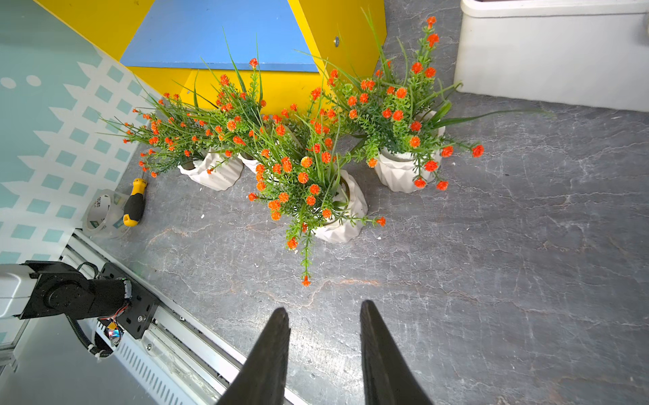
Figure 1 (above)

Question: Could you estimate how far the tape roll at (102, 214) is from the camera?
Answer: 21.2in

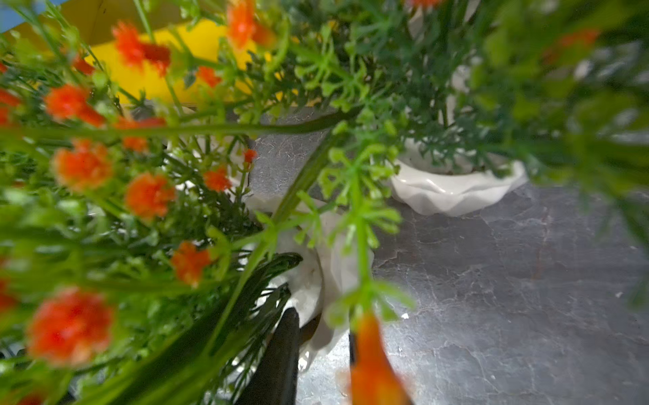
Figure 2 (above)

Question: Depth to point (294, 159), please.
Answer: 8.4in

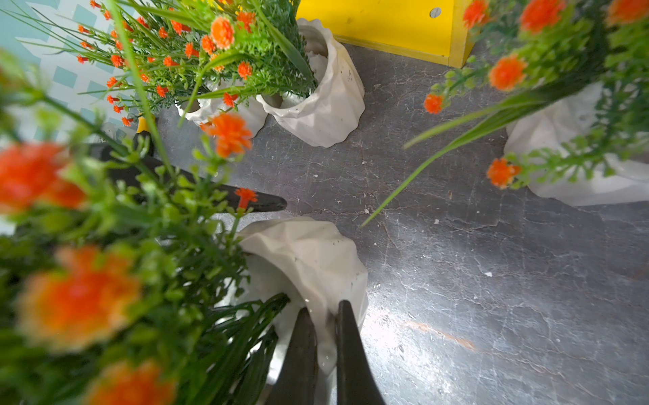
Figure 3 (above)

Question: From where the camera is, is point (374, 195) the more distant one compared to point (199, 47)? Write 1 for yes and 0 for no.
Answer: 1

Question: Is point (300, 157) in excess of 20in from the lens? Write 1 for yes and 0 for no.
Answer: 0

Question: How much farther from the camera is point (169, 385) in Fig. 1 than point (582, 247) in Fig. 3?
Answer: 8.2in

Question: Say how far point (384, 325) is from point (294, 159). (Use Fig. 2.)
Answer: 5.8in

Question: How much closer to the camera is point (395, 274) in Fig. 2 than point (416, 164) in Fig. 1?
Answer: 1.8in

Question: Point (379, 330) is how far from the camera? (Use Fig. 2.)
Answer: 2.6in

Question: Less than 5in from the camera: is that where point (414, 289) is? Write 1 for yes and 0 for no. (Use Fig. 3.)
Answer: 0

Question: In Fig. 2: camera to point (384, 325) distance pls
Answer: 6.4in

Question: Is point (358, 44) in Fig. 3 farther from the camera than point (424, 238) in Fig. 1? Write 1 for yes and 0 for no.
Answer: 0

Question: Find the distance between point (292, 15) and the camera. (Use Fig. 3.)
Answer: 5.8in

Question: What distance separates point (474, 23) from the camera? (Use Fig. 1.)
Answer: 9.5in

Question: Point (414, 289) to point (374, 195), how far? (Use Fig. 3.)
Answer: 3.5in

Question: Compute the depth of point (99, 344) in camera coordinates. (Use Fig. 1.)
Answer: 17.8in

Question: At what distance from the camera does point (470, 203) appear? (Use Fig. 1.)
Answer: 11.6in

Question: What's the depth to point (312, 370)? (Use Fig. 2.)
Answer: 7.0in

